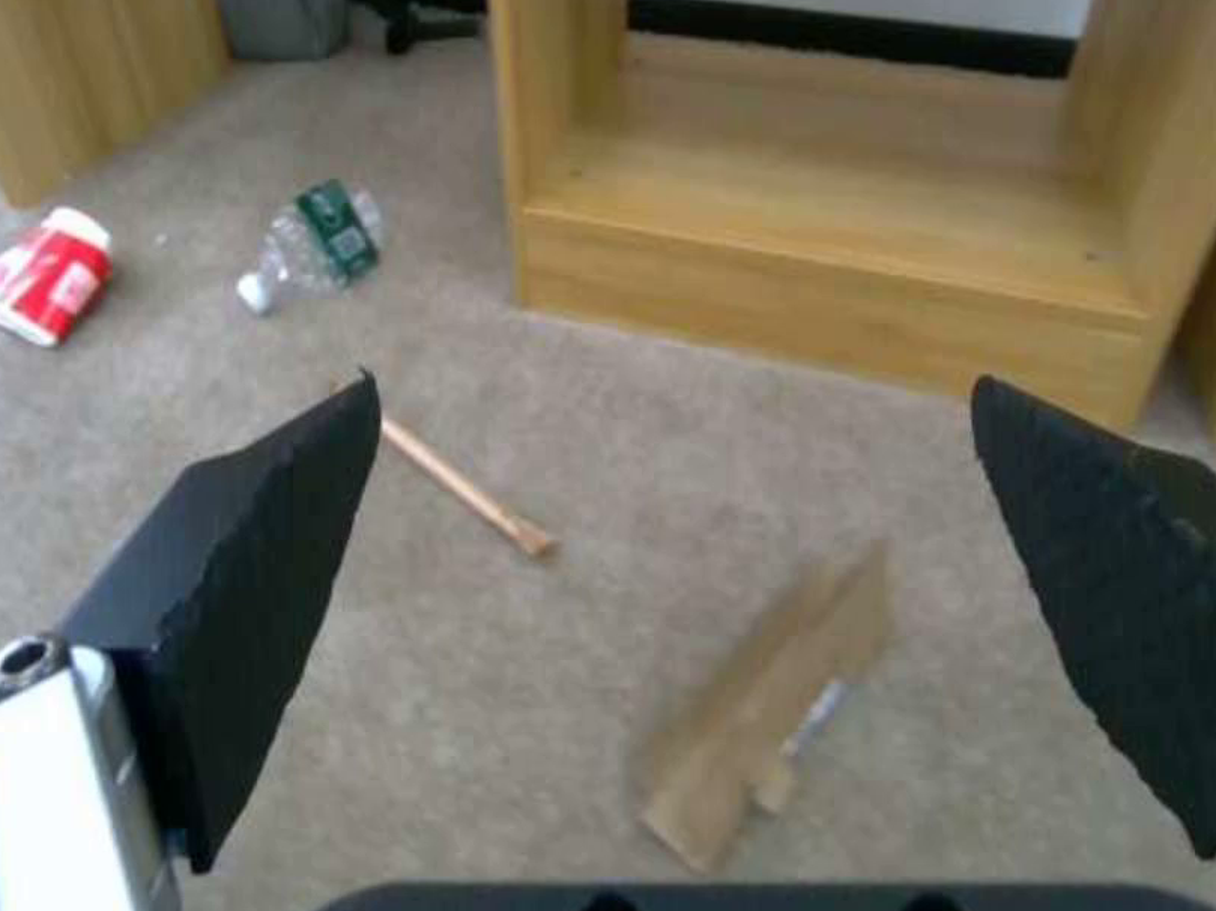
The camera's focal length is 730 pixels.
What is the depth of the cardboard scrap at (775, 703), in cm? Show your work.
True size ≈ 21.3 cm
Endpoints: (649, 831), (892, 585)
Size in the image = sqrt((892 - 649)^2 + (831 - 585)^2) = 346 px
Distance = focal length * true size / size in the image = 730 * 21.3 / 346 = 44.9 cm
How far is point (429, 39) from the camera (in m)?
1.226
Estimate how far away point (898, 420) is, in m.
0.647
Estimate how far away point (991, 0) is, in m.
1.078
